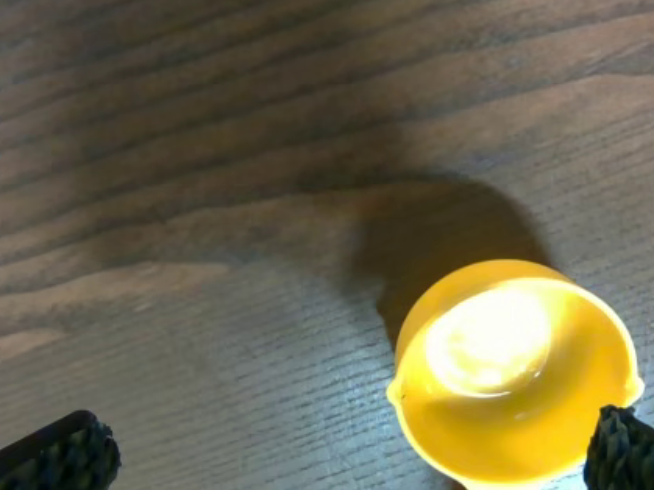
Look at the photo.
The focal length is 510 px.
1. Which way to the yellow scoop @ [515, 353] from the tool tip, left or right?
right
2. From the fingertips, how far forward (along the gripper axis) is the yellow scoop @ [515, 353]?
approx. 6.3cm
